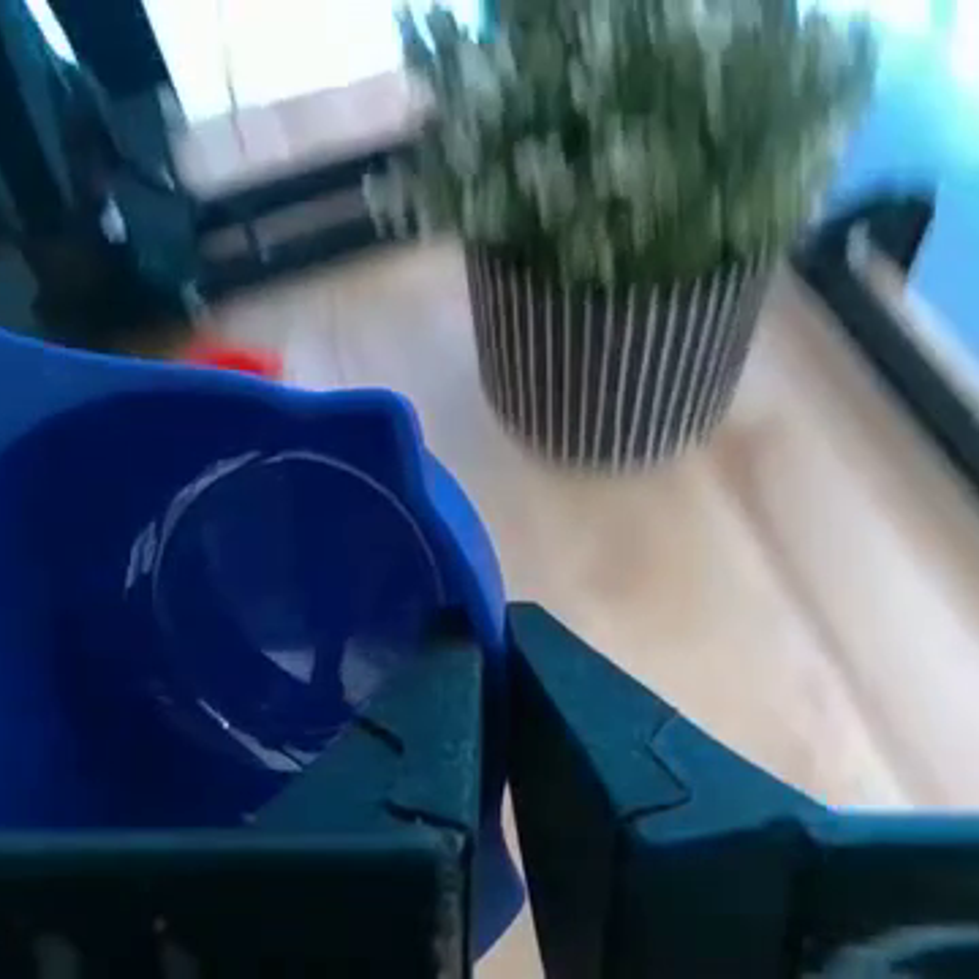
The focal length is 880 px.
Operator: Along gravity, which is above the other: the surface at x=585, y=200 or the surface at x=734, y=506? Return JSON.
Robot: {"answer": "surface at x=585, y=200"}
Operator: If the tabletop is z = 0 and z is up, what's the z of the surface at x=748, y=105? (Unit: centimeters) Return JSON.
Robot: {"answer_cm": 19.1}
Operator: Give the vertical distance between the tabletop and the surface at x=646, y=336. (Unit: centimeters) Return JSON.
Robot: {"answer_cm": 9.9}
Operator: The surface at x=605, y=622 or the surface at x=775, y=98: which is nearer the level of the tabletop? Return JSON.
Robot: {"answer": "surface at x=605, y=622"}
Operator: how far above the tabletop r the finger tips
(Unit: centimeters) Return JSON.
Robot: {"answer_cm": 25.9}
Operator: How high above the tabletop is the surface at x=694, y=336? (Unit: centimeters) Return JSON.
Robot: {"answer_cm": 9.6}
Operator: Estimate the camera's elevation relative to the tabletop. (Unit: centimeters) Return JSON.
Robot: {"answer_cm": 36.1}
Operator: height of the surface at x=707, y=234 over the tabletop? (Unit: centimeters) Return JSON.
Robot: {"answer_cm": 15.6}
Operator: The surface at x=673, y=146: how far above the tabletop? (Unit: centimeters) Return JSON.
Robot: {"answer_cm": 18.5}
